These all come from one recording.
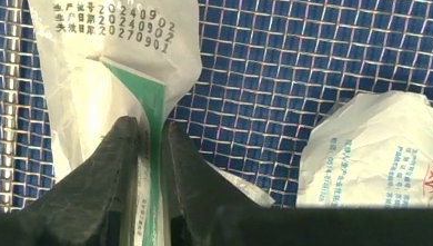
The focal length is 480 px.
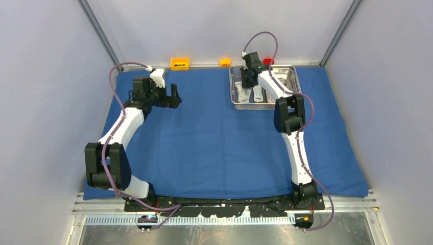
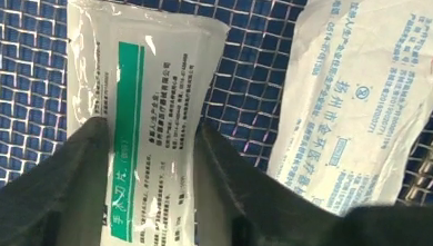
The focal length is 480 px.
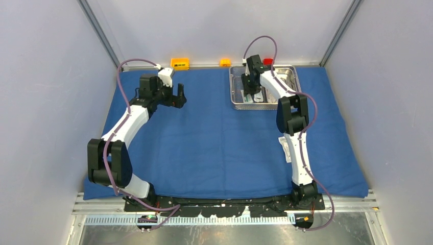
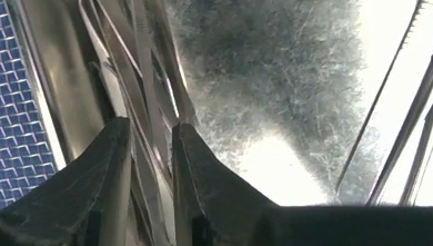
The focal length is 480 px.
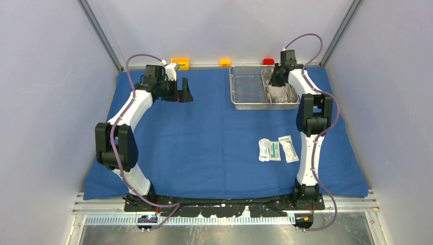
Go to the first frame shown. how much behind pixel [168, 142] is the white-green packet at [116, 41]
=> 0.8 inches
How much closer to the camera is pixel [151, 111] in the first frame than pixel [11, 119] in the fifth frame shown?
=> 2.7 inches
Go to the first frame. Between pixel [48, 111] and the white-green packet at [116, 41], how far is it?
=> 1.6 inches
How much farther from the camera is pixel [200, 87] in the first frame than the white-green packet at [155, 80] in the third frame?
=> 0.8 inches
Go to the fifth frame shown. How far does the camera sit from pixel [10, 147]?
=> 8.5 inches
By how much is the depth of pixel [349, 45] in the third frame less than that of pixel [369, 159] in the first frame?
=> 1.0 inches
